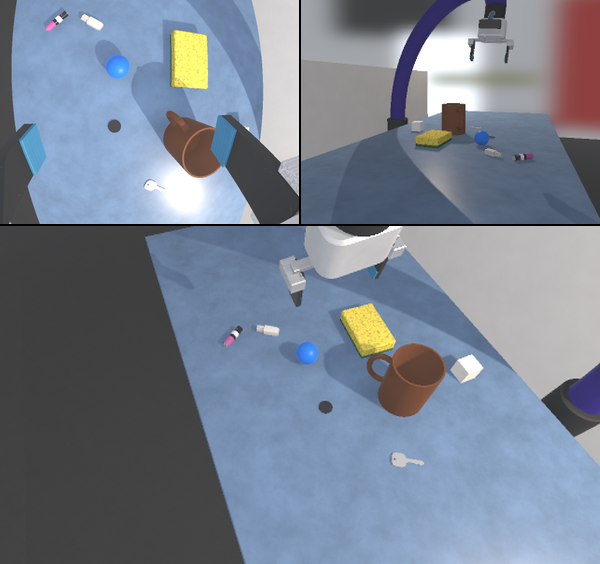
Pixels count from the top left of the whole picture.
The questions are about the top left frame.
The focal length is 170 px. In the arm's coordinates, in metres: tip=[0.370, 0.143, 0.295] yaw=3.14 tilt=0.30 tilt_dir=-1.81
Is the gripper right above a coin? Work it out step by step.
Coin: at (114, 125)
Where the gripper would land: (116, 103)
Gap right in the image ≈ -0.008 m
Gap up in the image ≈ -0.042 m
Image right, in the arm's axes = (cos(yaw), sin(yaw)) = (cos(3.14), sin(3.14)) = (-1.000, 0.002)
Image up, in the arm's axes = (-sin(yaw), cos(yaw)) = (-0.002, -1.000)
Move = gap right * image right + gap up * image up = -0.008 * (-1.000, 0.002) + (-0.042) * (-0.002, -1.000) = (0.008, 0.042) m
Target = tip + move = (0.370, 0.143) + (0.008, 0.042) = (0.378, 0.185) m
Distance to move = sqrt(0.008^2 + 0.042^2) = 0.043 m
Lined up (within 0.02 m)? 0.043 >= 0.02, so no
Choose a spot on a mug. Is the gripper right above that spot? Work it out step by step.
Mug: at (196, 148)
Where the gripper would land: (116, 103)
Gap right in the image ≈ 0.160 m
Gap up in the image ≈ -0.101 m
Image right, in the arm's axes = (cos(yaw), sin(yaw)) = (cos(3.14), sin(3.14)) = (-1.000, 0.002)
Image up, in the arm's axes = (-sin(yaw), cos(yaw)) = (-0.002, -1.000)
Move = gap right * image right + gap up * image up = 0.160 * (-1.000, 0.002) + (-0.101) * (-0.002, -1.000) = (-0.160, 0.101) m
Target = tip + move = (0.370, 0.143) + (-0.160, 0.101) = (0.210, 0.244) m
Distance to move = sqrt((-0.160)^2 + 0.101^2) = 0.189 m
Lined up (within 0.02 m)? 0.189 >= 0.02, so no
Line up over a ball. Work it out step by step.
Ball: at (118, 66)
Where the gripper would land: (116, 103)
Gap right in the image ≈ 0.004 m
Gap up in the image ≈ 0.063 m
Image right, in the arm's axes = (cos(yaw), sin(yaw)) = (cos(3.14), sin(3.14)) = (-1.000, 0.002)
Image up, in the arm's axes = (-sin(yaw), cos(yaw)) = (-0.002, -1.000)
Move = gap right * image right + gap up * image up = 0.004 * (-1.000, 0.002) + 0.063 * (-0.002, -1.000) = (-0.004, -0.063) m
Target = tip + move = (0.370, 0.143) + (-0.004, -0.063) = (0.366, 0.080) m
Distance to move = sqrt((-0.004)^2 + (-0.063)^2) = 0.063 m
Already lined up (within 0.02 m)? 0.063 >= 0.02, so no
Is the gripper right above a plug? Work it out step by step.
Plug: at (92, 22)
Where the gripper would land: (116, 103)
Gap right in the image ≈ -0.039 m
Gap up in the image ≈ 0.155 m
Image right, in the arm's axes = (cos(yaw), sin(yaw)) = (cos(3.14), sin(3.14)) = (-1.000, 0.002)
Image up, in the arm's axes = (-sin(yaw), cos(yaw)) = (-0.002, -1.000)
Move = gap right * image right + gap up * image up = -0.039 * (-1.000, 0.002) + 0.155 * (-0.002, -1.000) = (0.039, -0.155) m
Target = tip + move = (0.370, 0.143) + (0.039, -0.155) = (0.409, -0.012) m
Distance to move = sqrt(0.039^2 + (-0.155)^2) = 0.160 m
Lined up (within 0.02 m)? 0.160 >= 0.02, so no
